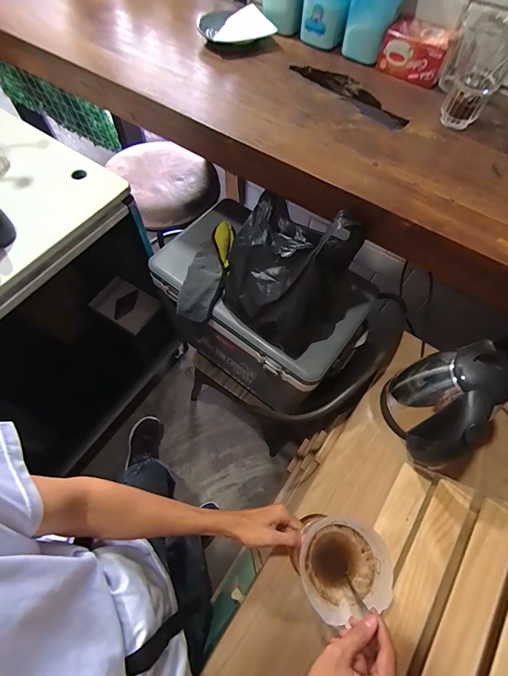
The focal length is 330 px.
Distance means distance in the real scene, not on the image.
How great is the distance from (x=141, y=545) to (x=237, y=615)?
0.667ft

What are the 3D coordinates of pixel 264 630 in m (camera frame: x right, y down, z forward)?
(0.017, 0.473, 0.531)

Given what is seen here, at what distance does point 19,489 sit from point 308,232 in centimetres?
61.1

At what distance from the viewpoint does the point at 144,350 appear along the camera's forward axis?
3.991ft

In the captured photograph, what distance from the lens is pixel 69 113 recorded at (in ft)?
4.36

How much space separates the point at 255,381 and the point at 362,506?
0.48 m

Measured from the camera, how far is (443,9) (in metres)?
0.59

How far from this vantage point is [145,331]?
1.18 m

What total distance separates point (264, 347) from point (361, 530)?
1.222ft

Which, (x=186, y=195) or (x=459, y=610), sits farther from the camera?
(x=186, y=195)

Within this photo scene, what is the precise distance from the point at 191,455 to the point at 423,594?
94.7 cm

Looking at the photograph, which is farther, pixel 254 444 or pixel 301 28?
pixel 254 444

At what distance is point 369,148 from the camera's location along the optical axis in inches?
21.84

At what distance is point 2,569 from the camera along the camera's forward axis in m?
0.25

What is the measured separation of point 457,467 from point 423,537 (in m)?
0.17

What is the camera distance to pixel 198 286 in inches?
28.72

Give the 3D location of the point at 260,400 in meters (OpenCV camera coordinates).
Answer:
(0.021, 0.194, 1.020)

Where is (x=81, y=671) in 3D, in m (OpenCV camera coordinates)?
(-0.148, 0.287, 0.282)

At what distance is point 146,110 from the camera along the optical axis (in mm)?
628

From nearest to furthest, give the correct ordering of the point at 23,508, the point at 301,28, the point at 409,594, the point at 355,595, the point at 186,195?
the point at 23,508, the point at 355,595, the point at 409,594, the point at 301,28, the point at 186,195

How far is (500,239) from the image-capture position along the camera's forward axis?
48.5 centimetres

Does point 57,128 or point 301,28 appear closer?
point 301,28

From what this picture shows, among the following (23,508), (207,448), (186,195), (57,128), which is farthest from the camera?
(57,128)
